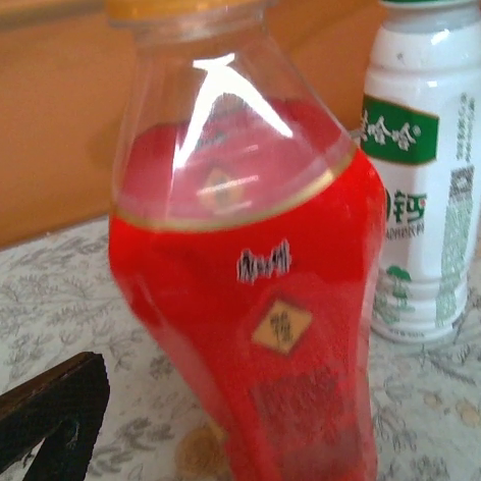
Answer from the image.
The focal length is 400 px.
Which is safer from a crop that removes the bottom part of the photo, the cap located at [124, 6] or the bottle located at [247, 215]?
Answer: the cap
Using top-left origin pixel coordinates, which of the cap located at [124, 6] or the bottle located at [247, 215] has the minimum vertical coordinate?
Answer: the cap
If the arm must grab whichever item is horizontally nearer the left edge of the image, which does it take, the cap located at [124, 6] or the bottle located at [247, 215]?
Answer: the cap
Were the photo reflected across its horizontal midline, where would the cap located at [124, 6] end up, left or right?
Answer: left
